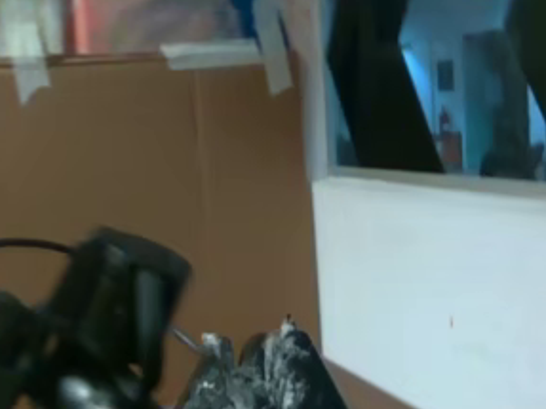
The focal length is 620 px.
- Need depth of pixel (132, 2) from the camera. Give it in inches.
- Depth: 38.6 inches.
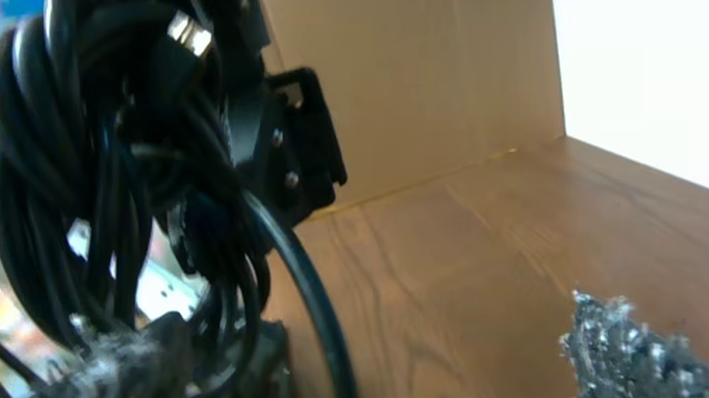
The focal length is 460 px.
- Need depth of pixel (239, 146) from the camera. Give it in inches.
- Depth: 7.1 inches.
